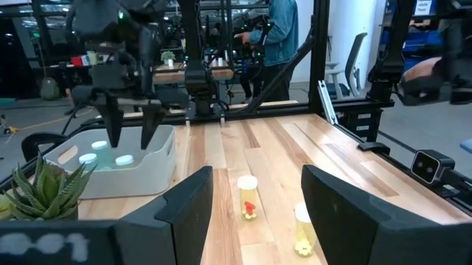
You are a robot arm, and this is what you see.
- If the plant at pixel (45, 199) is going to bump into the pill bottle at pixel (305, 241) by moving sideways, it has to move which way in the picture, right or left?
- right
- Suppose the image is mirrored so that its top and bottom trade places. Is the plant then on the left or right side?
- left
